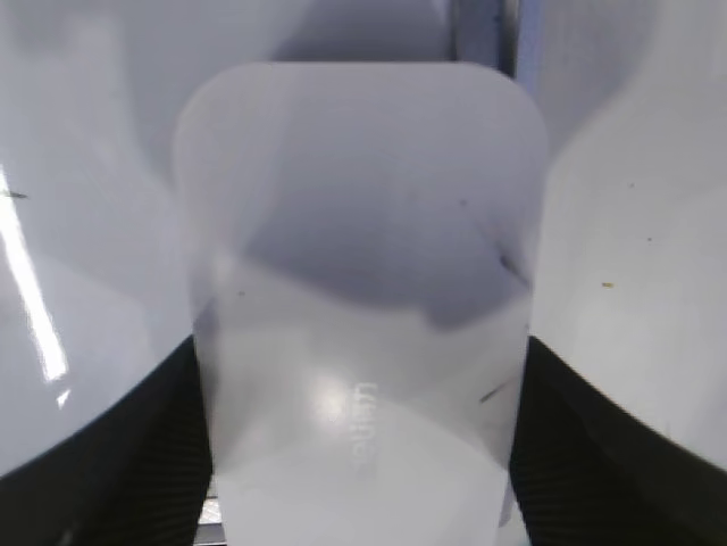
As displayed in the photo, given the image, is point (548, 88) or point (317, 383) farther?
point (548, 88)

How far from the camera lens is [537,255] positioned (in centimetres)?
15.1

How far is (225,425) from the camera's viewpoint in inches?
4.23

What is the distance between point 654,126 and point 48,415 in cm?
17.6

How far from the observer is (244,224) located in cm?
9.5

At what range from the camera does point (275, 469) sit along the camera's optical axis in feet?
0.36

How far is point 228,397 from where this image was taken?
0.10m

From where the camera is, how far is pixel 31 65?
11.5cm

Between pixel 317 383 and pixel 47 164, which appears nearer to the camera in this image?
pixel 317 383

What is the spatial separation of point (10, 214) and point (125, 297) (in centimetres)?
3.1

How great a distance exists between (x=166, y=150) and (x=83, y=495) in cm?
7.7

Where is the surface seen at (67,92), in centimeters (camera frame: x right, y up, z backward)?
(-6.2, 3.3, -11.8)

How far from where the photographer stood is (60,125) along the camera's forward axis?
0.12m

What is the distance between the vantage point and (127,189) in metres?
0.13

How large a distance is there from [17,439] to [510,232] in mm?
149

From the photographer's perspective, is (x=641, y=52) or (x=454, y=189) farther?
(x=641, y=52)

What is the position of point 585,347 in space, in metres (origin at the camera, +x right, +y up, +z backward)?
(0.065, -0.028, -0.166)
